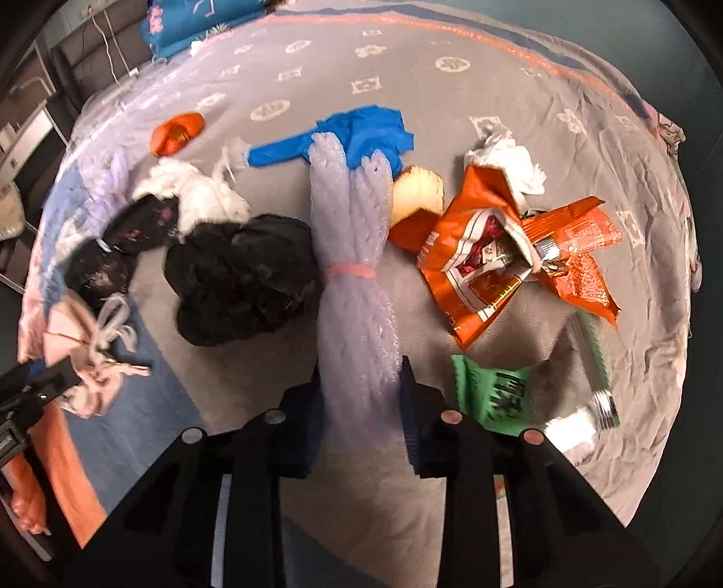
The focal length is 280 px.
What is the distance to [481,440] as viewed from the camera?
0.07 m

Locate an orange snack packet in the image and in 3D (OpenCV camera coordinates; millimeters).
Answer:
(497, 258), at (61, -16, 116)

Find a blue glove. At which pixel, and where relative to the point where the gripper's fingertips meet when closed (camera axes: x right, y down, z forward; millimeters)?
(357,134), offset (-5, -147, 41)

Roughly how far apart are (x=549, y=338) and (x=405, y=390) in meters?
0.10

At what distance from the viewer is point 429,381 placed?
129mm

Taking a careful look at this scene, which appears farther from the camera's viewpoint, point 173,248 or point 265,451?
point 173,248

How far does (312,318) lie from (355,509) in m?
0.10

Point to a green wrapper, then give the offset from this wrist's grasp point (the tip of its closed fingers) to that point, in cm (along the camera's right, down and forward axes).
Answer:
(495, 389), offset (5.4, 0.4, -2.7)

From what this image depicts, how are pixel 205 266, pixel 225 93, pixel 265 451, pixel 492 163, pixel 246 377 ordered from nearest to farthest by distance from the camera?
pixel 265 451 < pixel 205 266 < pixel 246 377 < pixel 492 163 < pixel 225 93

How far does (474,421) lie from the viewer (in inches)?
2.95

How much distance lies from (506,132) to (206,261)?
25.8 centimetres

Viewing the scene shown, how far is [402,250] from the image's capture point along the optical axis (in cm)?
16.1

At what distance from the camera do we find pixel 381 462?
0.11 metres

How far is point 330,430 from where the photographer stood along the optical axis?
97 millimetres

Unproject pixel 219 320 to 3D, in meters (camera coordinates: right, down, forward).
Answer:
(-0.062, 0.012, 0.108)

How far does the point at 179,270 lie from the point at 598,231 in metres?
0.21

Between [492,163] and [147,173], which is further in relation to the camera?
[147,173]

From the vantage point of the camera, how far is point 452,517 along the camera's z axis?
42 mm

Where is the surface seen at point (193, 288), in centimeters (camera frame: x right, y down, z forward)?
(-7.4, -0.2, 10.5)

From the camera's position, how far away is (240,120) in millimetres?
248
